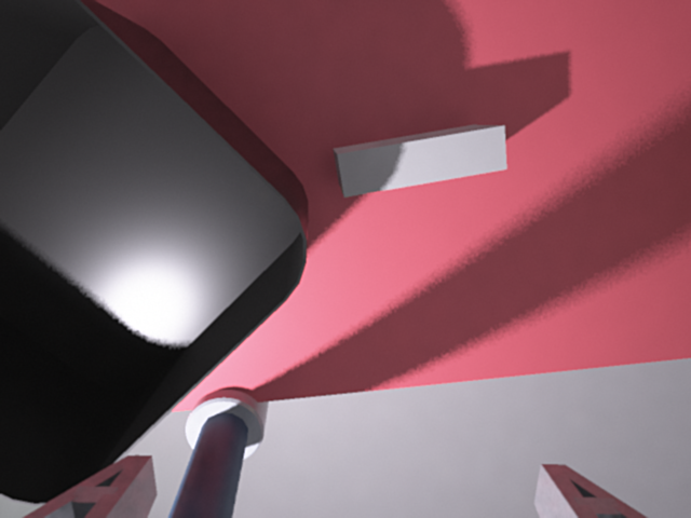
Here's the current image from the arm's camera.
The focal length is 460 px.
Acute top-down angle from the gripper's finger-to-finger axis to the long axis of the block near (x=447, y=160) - 10°
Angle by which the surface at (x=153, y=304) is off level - 0°
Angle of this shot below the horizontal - 73°
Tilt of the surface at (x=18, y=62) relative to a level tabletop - 90°
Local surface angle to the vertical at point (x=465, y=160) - 90°
